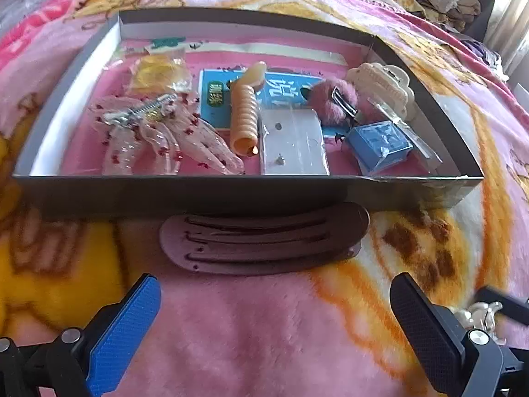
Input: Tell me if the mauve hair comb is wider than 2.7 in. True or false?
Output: false
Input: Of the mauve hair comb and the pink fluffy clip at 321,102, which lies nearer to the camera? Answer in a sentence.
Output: Weighing the mauve hair comb against the pink fluffy clip at 321,102 for camera distance, the nearer is the mauve hair comb.
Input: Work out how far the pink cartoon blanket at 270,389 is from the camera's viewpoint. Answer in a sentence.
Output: The camera is separated from the pink cartoon blanket at 270,389 by 4 in.
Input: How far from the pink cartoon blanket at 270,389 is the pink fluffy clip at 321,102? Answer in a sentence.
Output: From the pink fluffy clip at 321,102 to the pink cartoon blanket at 270,389 it is 7 in.
